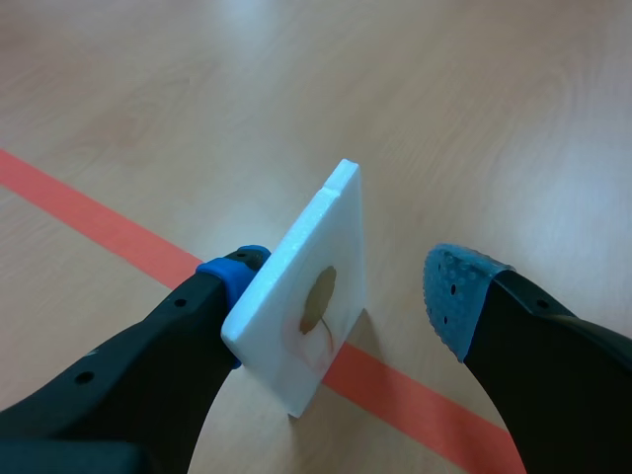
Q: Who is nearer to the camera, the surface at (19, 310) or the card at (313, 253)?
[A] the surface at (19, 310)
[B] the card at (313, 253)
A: B
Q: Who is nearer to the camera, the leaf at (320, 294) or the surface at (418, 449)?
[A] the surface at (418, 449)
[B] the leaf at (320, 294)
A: B
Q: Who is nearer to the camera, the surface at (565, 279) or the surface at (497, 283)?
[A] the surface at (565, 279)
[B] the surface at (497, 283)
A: B
